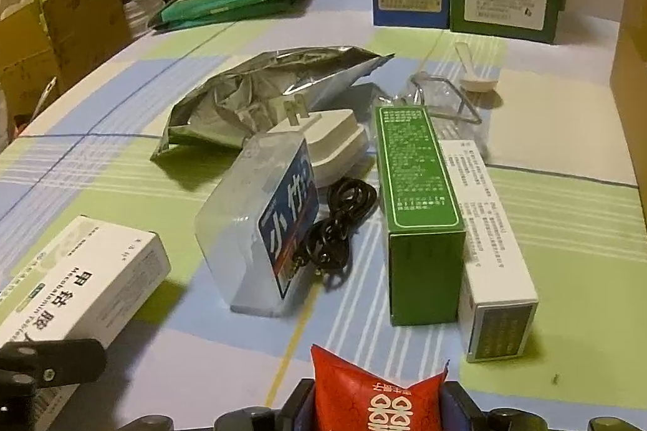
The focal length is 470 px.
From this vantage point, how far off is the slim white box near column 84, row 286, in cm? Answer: I'd estimate 18.0 cm.
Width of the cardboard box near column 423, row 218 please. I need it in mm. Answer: Just about 30 mm.
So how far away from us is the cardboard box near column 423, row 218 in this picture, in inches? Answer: Maybe 7.1 in.
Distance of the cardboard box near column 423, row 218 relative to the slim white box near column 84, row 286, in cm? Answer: Just about 15.2 cm.
